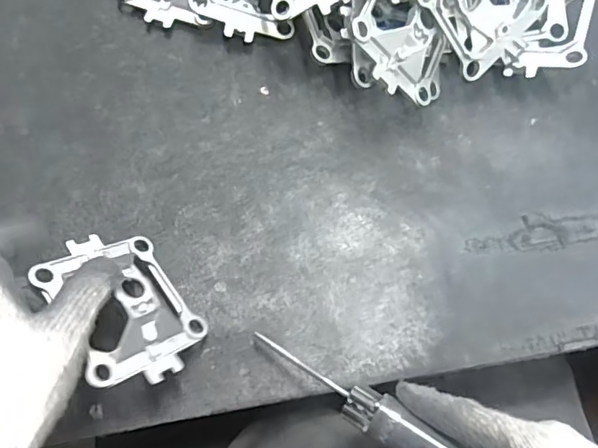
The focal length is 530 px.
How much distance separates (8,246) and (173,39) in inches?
9.95

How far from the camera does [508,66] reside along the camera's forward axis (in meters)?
0.465

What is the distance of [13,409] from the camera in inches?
11.50

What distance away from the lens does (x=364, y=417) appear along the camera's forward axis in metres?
0.357

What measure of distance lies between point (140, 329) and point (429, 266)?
0.769 ft

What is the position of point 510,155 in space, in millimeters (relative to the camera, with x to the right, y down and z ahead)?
(188, -60, 467)

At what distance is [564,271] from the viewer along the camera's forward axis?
0.437m

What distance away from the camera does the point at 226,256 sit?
44.0 centimetres

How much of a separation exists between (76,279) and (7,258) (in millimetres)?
48

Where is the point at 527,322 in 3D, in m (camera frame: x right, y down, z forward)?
(0.185, 0.079, 0.425)

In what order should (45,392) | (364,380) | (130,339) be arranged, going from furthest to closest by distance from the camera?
(364,380) > (130,339) > (45,392)

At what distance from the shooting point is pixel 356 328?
0.422 m

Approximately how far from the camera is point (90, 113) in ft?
1.556

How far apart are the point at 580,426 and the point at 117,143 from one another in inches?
18.59

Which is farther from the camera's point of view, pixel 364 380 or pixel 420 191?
pixel 420 191

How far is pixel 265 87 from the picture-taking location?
1.597ft

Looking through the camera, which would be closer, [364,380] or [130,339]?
[130,339]

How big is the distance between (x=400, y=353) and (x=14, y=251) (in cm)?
29.0

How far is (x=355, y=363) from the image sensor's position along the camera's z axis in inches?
16.23

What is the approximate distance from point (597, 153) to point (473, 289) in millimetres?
173

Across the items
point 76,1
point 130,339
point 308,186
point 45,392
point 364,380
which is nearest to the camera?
point 45,392

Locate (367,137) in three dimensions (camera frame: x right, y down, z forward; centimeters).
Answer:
(6.2, -7.9, 47.7)

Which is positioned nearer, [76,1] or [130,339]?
[130,339]
